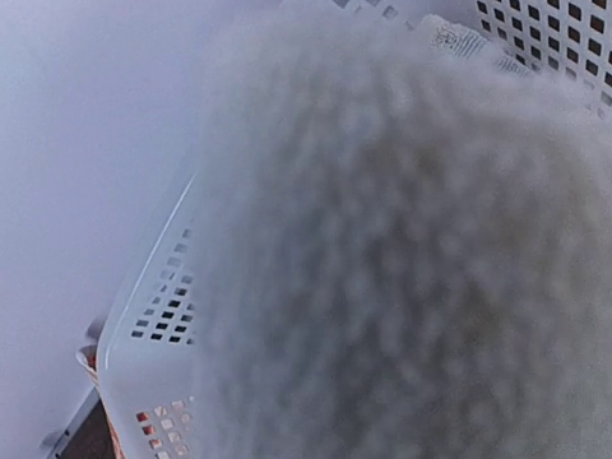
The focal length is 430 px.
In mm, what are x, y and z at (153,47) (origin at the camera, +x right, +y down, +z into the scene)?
(-89, -107, 228)

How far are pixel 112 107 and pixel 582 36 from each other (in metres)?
0.252

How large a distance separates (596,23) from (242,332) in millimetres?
163

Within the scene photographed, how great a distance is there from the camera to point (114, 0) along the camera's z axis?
193 mm

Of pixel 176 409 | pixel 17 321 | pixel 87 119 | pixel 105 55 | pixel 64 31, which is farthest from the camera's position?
pixel 17 321

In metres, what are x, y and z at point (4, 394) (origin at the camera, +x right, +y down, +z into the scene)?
(-0.369, 0.198, 0.411)

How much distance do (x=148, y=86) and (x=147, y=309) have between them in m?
0.138

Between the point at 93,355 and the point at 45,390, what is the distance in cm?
13.4

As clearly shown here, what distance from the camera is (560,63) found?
0.533 feet

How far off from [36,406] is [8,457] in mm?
242

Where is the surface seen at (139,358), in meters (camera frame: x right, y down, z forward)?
(-0.112, 0.086, 0.267)

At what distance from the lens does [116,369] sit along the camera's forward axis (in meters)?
0.260

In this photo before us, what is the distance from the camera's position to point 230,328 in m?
0.060

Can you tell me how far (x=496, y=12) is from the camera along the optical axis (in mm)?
170

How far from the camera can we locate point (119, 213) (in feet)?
1.021

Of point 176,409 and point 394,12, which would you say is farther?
point 176,409

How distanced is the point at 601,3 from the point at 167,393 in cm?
31.9

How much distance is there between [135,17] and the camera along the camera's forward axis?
0.207m

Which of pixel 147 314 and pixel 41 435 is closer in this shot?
pixel 147 314

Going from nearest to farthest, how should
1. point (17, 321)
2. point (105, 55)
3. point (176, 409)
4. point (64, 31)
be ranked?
point (64, 31), point (105, 55), point (176, 409), point (17, 321)

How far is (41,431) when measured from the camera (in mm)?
533

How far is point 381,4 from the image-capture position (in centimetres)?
19.7

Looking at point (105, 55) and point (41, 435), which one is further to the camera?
point (41, 435)
